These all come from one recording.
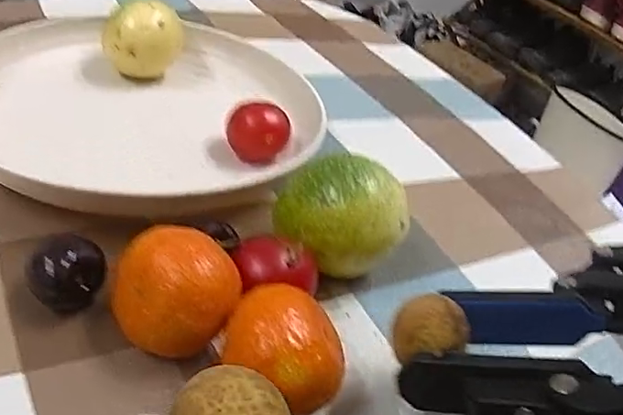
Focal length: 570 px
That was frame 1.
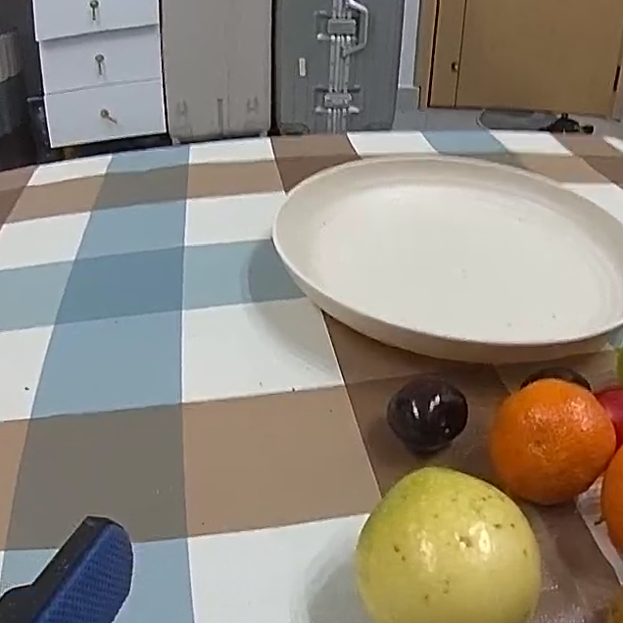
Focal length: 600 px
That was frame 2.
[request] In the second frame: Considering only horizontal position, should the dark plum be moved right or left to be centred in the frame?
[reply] left
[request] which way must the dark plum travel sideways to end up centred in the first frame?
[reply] right
